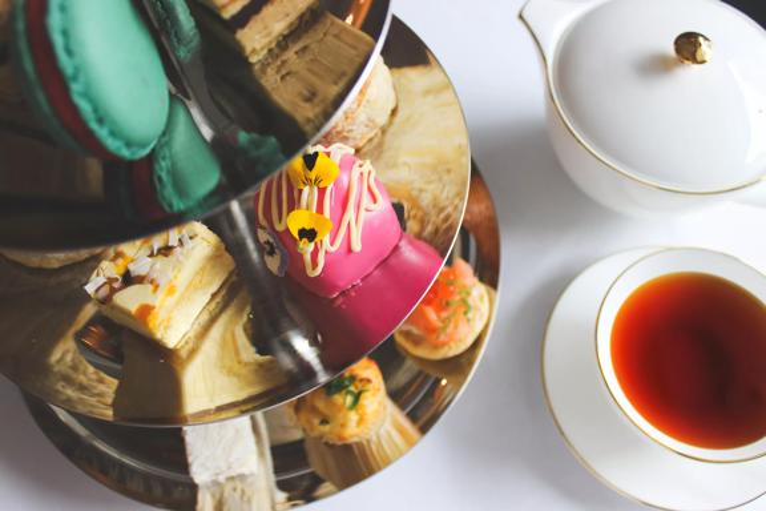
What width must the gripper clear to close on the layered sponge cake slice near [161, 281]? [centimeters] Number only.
3.5
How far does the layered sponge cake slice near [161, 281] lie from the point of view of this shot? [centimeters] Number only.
39.4
